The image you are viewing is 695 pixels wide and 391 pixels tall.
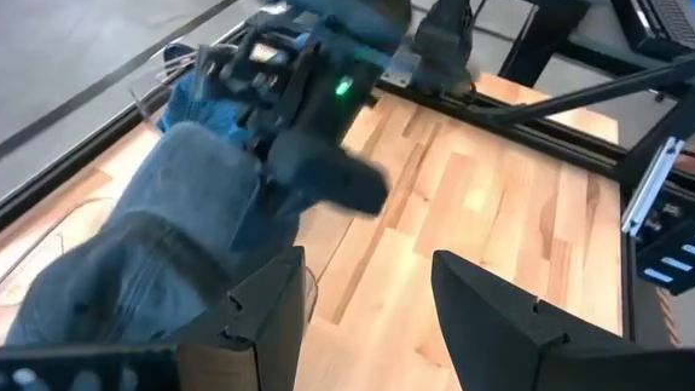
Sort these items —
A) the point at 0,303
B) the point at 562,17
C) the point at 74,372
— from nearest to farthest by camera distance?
1. the point at 74,372
2. the point at 0,303
3. the point at 562,17

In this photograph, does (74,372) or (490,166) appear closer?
(74,372)

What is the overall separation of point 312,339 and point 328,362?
0.102ft

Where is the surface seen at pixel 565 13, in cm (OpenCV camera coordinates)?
(50.8, -42.3, 92.2)

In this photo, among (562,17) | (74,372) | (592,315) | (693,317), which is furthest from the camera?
(693,317)

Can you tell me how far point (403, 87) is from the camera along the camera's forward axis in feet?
2.530

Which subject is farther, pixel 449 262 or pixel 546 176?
pixel 546 176

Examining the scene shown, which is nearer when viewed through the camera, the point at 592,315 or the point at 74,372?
the point at 74,372

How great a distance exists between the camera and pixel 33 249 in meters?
0.455

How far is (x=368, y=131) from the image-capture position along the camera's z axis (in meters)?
0.699

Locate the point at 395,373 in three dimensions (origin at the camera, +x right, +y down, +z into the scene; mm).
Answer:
(54, 200, 438)

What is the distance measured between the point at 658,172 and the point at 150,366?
795 millimetres

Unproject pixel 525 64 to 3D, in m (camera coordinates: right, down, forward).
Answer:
(0.464, -0.341, 1.032)

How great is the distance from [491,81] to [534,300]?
0.872m

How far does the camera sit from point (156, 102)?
0.641m

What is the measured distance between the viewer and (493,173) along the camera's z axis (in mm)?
684

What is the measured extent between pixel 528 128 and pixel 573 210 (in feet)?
0.601

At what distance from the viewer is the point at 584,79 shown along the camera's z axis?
38.36 inches

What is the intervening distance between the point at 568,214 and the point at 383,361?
41.3 cm

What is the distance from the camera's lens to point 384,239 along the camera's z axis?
55.5 centimetres

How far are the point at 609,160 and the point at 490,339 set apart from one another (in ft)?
2.610

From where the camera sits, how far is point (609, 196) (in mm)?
694

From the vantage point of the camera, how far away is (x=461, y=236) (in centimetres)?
58.1
